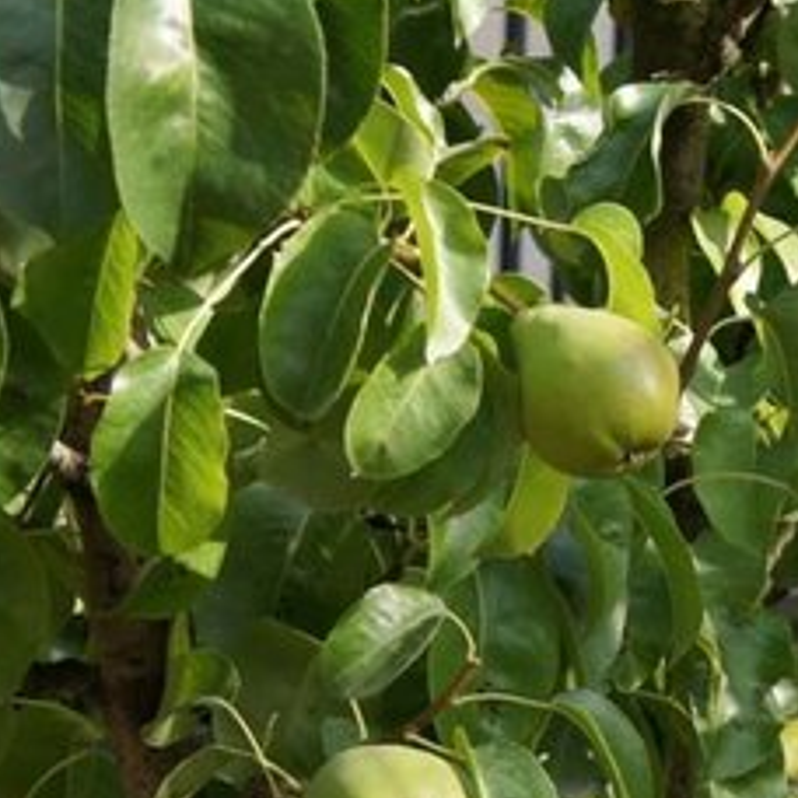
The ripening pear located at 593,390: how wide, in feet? 0.2 feet
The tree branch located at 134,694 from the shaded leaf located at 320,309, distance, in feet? 0.7 feet
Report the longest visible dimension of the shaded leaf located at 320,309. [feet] 0.2 feet
